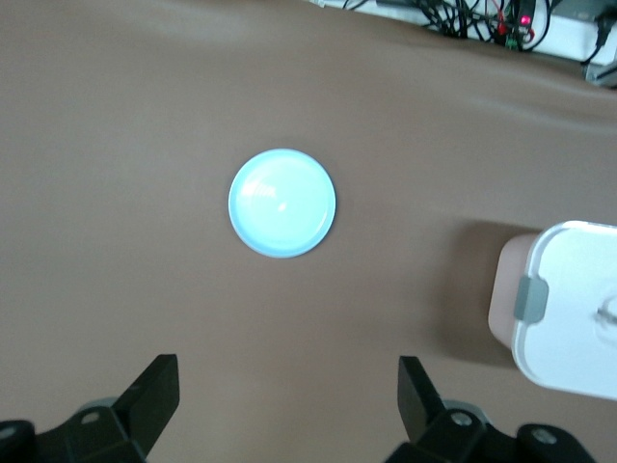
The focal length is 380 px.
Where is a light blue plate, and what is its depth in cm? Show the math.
Location: (281, 193)
Edge pixels: (281, 149), (281, 257)
Apparent size = 257 - 149 = 108 px
Real size ~ 18.7 cm
Depth = focal length * real size / apparent size = 380 * 18.7 / 108 = 65.8 cm
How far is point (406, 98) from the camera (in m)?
0.661
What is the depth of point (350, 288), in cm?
67.4
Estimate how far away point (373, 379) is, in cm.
68.0
